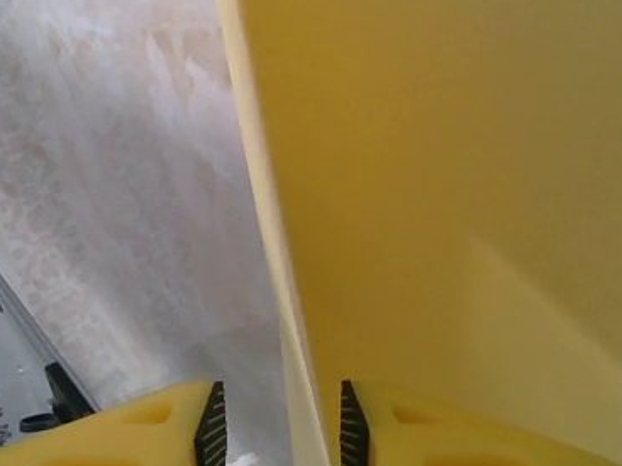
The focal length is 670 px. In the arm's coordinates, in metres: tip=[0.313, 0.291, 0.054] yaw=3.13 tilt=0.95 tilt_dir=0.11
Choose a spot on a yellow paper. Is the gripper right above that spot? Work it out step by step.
Yellow paper: pixel (480, 51)
Going straight down, the gripper lands at: (468, 296)
Gap right in the image ~ -0.005 m
Gap up in the image ~ 0.042 m
Image right, in the arm's axes = (cos(yaw), sin(yaw)) = (cos(3.13), sin(3.13)) = (-1.000, 0.012)
Image up, in the arm's axes = (-sin(yaw), cos(yaw)) = (-0.012, -1.000)
Move = gap right * image right + gap up * image up = -0.005 * (-1.000, 0.012) + 0.042 * (-0.012, -1.000) = (0.004, -0.042) m
Target = tip + move = (0.313, 0.291) + (0.004, -0.042) = (0.317, 0.249) m
Distance to move = sqrt(0.004**2 + (-0.042)**2) = 0.042 m
Lined up (within 0.02 m)? 0.042 >= 0.02, so no
